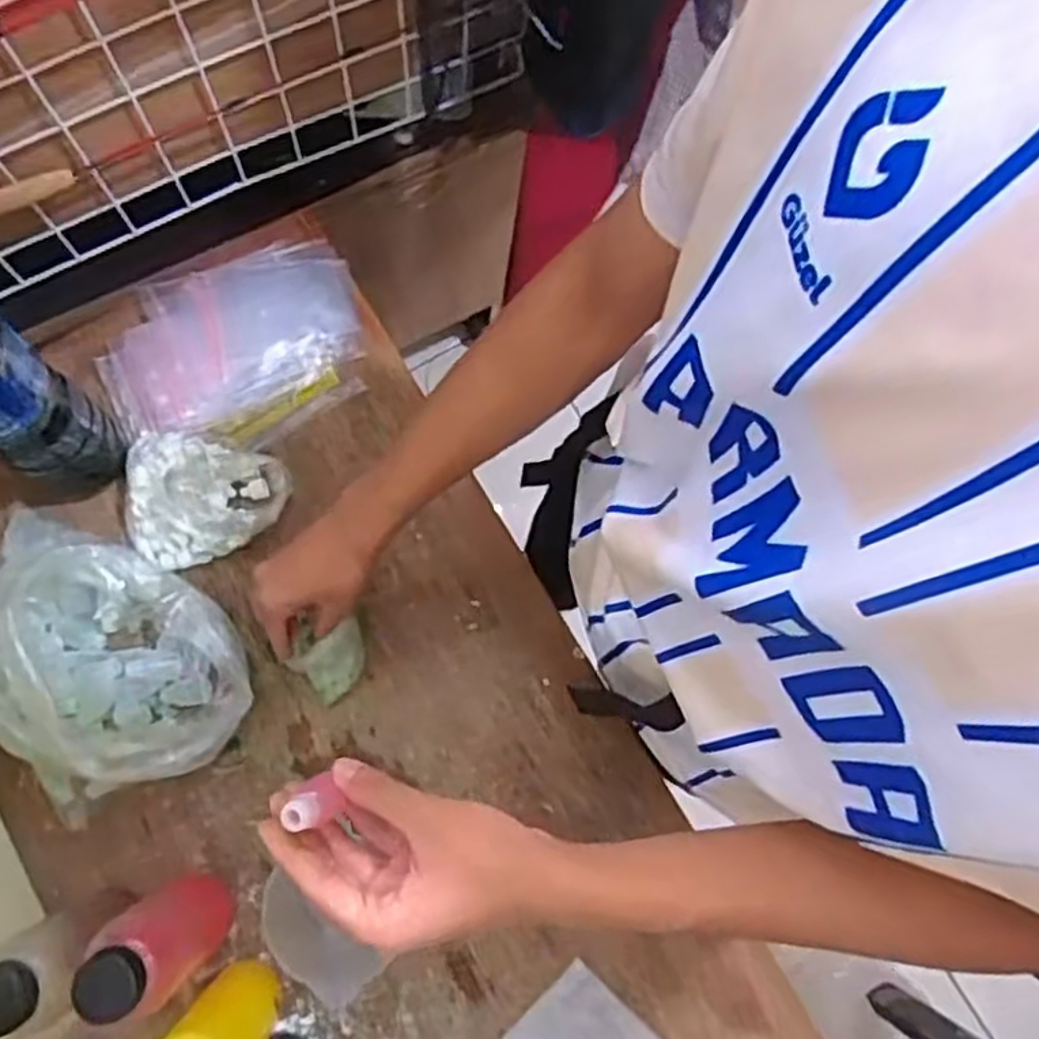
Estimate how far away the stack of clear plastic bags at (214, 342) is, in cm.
79.4
